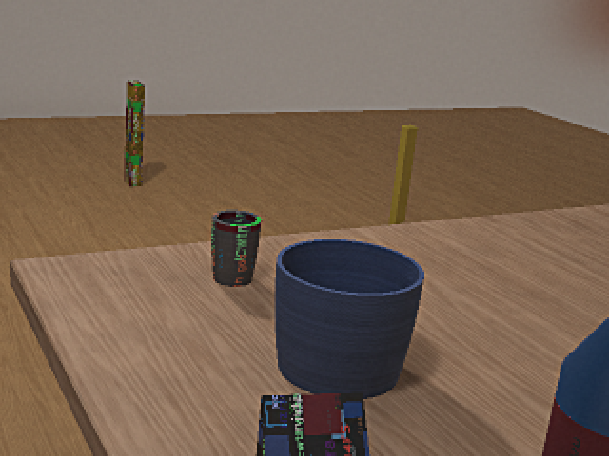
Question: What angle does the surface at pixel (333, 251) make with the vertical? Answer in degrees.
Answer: 2°

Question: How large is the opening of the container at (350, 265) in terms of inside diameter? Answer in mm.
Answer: 117mm

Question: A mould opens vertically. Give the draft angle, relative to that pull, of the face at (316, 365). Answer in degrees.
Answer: 7°

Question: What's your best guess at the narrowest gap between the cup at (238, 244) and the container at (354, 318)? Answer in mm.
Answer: 121mm

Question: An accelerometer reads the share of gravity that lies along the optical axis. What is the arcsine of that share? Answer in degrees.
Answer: 19°

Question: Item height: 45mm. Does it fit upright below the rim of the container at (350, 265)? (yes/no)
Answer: yes

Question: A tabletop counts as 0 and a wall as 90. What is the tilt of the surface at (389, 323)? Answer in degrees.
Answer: 87°

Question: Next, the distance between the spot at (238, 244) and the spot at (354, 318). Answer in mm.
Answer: 241mm

